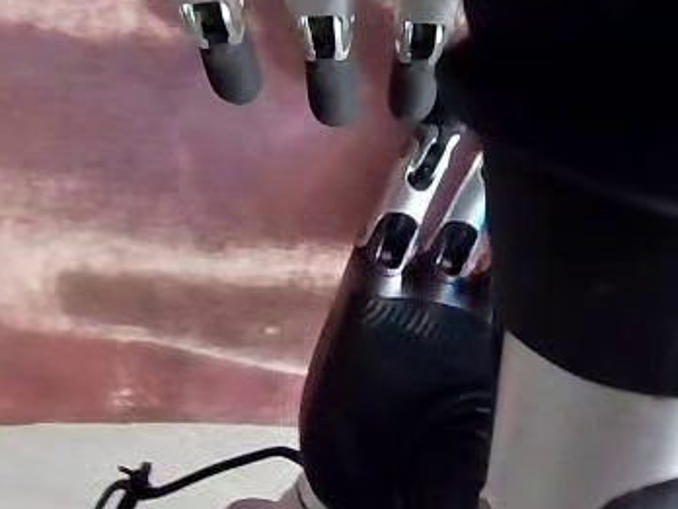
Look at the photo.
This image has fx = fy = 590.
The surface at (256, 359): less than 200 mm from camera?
No
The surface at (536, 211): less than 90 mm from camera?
Yes
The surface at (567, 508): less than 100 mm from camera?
Yes
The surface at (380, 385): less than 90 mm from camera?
No
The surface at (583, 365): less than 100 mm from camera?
Yes
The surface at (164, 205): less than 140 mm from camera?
No
